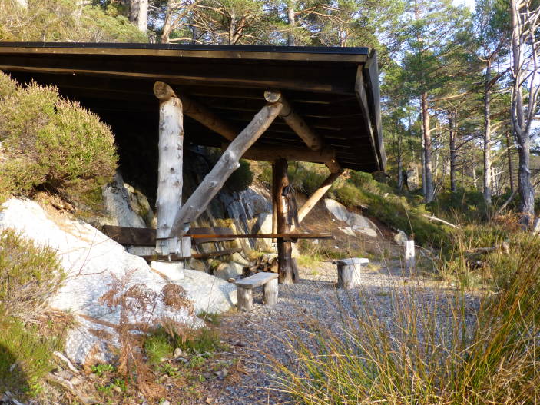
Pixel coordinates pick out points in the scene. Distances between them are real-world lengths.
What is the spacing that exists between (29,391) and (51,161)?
115 inches

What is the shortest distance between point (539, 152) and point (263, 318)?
60.0 feet

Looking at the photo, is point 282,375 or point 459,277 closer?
point 459,277

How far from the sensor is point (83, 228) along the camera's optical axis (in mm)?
4779

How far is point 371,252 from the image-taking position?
12708mm

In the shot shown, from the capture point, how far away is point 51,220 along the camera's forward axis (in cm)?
447

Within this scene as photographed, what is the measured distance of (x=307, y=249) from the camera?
468 inches

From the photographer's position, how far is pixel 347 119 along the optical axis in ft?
17.1

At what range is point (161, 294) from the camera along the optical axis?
3318 millimetres

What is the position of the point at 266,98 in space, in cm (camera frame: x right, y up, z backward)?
(-4, 110, -419)

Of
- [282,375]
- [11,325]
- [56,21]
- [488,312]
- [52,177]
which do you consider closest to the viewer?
[488,312]

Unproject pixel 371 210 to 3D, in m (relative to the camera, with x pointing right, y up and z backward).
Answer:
(4.12, -0.35, -16.16)

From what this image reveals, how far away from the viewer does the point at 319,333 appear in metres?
2.59

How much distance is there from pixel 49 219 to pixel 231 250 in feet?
15.4

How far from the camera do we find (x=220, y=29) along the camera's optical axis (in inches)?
540

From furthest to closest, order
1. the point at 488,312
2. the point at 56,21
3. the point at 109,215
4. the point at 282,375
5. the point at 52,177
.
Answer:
the point at 56,21 > the point at 109,215 > the point at 52,177 > the point at 282,375 > the point at 488,312

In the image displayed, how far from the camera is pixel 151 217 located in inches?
292

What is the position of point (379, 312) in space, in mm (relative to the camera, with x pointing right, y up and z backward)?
(722, -729, -2635)

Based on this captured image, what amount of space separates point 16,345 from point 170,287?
1050 millimetres

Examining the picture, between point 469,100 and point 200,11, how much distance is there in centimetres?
1530

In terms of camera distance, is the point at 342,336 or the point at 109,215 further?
the point at 109,215

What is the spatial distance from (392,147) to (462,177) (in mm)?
8852

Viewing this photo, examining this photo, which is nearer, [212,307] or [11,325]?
[11,325]
